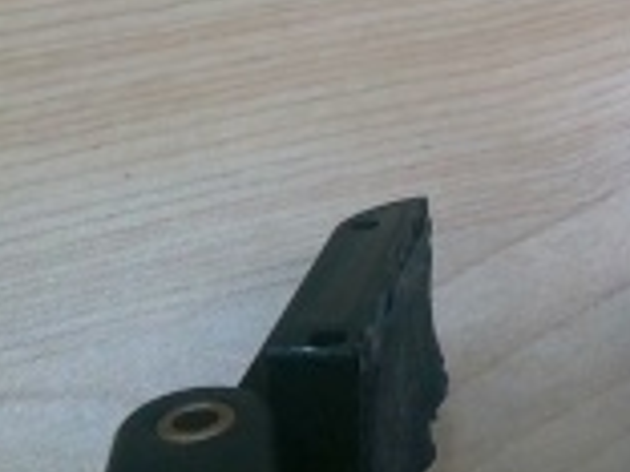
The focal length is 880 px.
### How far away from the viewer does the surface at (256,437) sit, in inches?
2.6 in

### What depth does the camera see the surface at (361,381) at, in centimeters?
7.0 cm

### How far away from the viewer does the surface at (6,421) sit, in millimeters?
120 mm

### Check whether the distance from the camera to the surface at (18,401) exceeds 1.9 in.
yes

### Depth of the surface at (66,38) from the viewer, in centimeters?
14.7 cm

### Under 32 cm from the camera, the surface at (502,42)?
yes

